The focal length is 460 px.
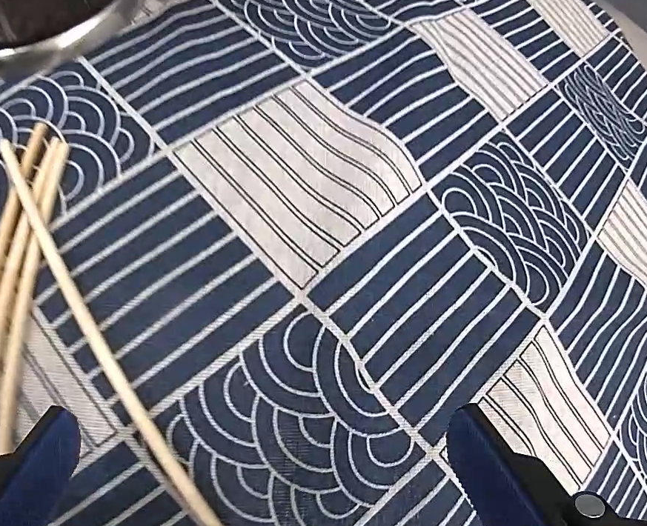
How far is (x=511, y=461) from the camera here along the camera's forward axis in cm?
8.5

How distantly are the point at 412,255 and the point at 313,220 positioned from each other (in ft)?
0.134

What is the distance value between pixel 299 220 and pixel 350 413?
7.1 centimetres

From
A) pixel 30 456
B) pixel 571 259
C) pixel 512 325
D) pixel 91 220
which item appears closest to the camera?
pixel 30 456

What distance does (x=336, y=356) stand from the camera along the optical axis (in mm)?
153

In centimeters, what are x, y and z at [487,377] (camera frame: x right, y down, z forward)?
(6.5, 4.3, 16.6)

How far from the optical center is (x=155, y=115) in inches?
6.65

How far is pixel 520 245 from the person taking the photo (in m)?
0.193

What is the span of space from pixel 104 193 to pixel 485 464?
150 millimetres

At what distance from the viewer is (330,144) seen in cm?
18.4

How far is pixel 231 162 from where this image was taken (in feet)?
0.556

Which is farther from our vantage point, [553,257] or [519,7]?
[519,7]

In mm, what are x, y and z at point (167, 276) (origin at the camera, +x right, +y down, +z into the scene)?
(-53, 4, 148)

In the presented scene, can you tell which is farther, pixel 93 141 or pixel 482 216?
pixel 482 216

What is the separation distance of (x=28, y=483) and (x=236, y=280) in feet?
0.317

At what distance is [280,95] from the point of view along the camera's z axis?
188 millimetres

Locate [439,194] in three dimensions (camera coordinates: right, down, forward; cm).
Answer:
(5.0, -2.9, 19.0)

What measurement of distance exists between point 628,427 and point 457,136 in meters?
0.167

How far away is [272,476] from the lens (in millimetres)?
134

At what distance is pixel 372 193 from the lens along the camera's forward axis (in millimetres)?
180

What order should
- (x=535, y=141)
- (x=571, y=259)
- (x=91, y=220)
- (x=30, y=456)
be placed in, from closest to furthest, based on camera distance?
(x=30, y=456) < (x=91, y=220) < (x=571, y=259) < (x=535, y=141)

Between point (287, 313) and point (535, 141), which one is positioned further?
point (535, 141)

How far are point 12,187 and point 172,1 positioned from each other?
0.125 metres
